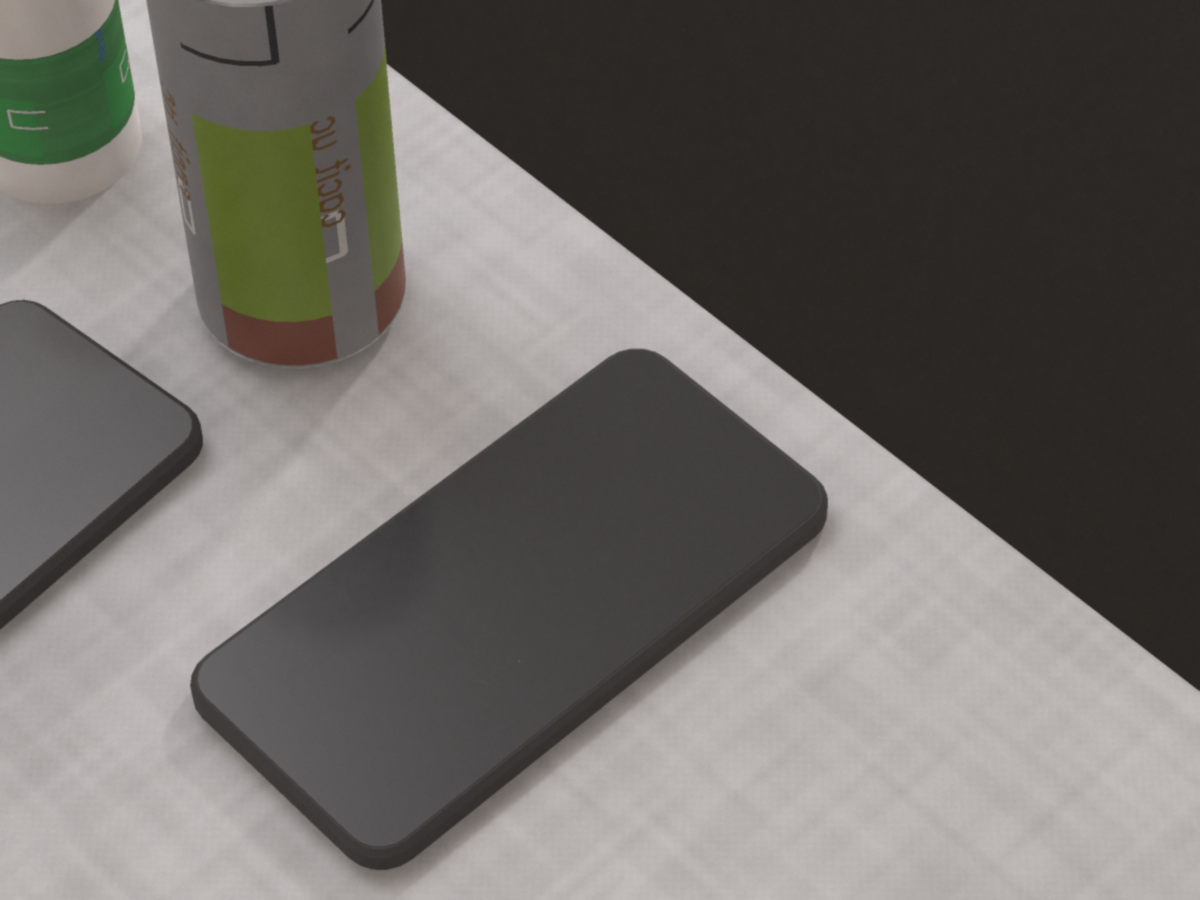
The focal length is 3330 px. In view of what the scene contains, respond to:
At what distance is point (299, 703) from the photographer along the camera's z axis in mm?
760

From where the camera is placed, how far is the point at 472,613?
77.5 cm

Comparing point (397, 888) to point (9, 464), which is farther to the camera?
point (9, 464)

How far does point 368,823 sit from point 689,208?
0.52m

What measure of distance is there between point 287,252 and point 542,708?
127mm

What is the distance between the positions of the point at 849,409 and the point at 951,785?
0.48 m

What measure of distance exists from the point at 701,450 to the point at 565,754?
0.09 meters

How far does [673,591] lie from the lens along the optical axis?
2.552 ft

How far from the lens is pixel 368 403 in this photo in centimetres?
82.4

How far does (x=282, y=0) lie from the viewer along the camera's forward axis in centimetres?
72.7

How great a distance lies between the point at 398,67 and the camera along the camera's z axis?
1336mm

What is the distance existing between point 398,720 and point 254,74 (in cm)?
14.9

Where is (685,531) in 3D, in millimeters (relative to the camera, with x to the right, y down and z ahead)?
(20, 19, 788)

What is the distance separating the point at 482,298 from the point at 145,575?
11.6cm

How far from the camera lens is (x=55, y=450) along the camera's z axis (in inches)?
31.72

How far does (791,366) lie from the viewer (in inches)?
48.63

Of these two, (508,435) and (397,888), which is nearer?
(397,888)

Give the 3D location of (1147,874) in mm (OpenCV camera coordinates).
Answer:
(122, 94, 739)

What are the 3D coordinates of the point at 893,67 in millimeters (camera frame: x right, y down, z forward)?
(95, -123, 1073)

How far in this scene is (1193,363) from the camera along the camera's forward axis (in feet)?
3.42
